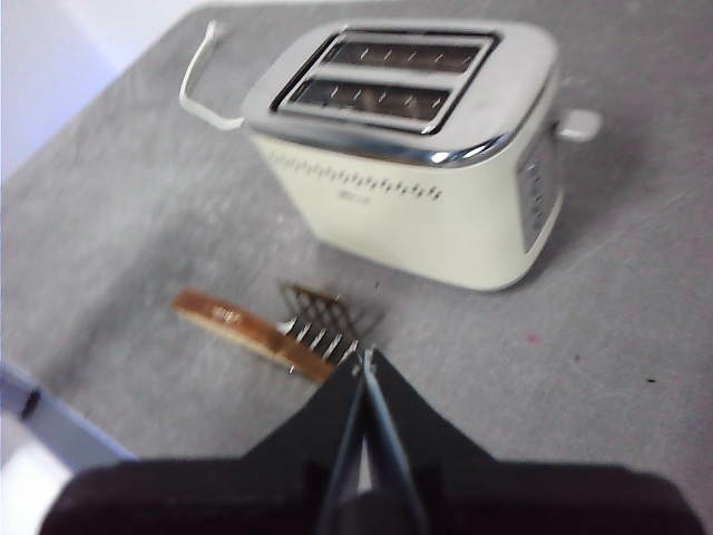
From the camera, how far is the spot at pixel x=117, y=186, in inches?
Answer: About 30.5 inches.
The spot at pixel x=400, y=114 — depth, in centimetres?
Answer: The spot at pixel x=400, y=114 sits about 37.3 centimetres away.
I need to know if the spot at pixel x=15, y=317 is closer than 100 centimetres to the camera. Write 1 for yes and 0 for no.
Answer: 1
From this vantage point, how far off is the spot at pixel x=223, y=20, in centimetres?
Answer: Maybe 102.2 centimetres.
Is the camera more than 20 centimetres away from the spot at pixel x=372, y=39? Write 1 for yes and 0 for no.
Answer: 1
